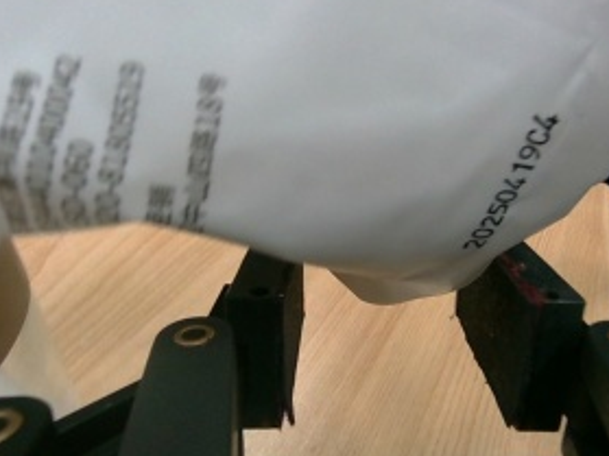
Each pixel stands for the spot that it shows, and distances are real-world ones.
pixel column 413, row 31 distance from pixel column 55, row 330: 19 cm
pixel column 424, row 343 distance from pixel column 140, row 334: 12 cm
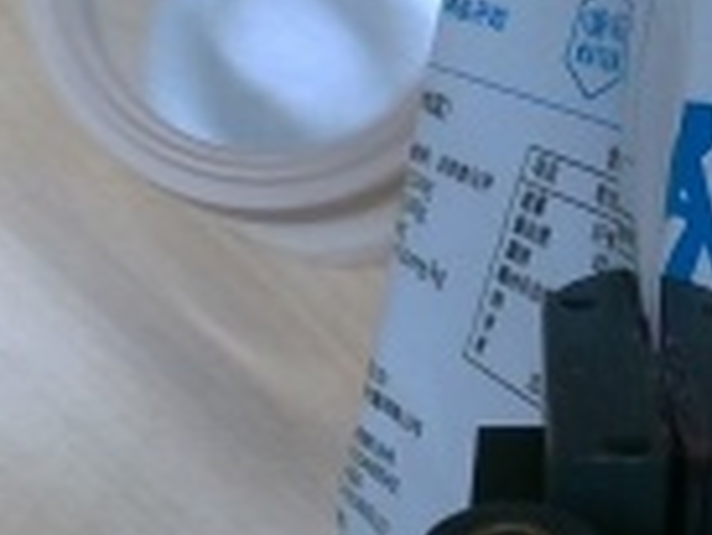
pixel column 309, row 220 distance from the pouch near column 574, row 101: 7 cm
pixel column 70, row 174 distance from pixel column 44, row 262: 2 cm
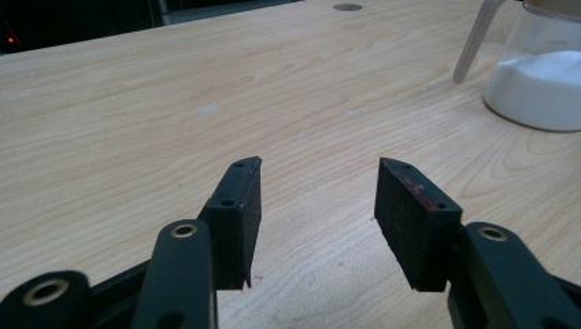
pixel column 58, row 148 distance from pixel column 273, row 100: 17 cm
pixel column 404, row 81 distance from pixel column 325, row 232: 20 cm
